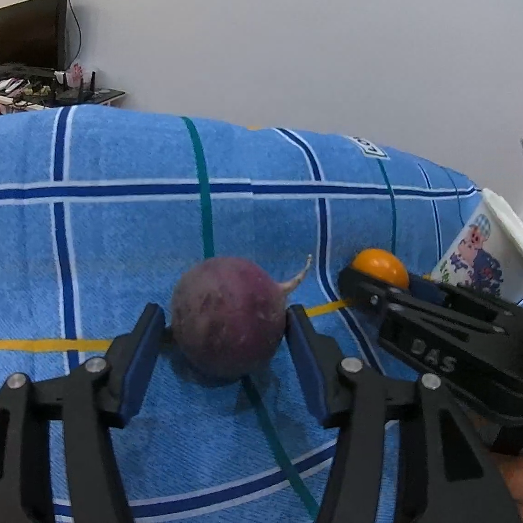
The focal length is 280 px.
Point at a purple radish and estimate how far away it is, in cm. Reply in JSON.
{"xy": [227, 320], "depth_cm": 9.8}
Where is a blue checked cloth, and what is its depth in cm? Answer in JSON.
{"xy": [47, 223], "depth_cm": 12.4}
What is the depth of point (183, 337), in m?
0.104
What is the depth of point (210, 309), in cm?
9.9
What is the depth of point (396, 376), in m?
0.136
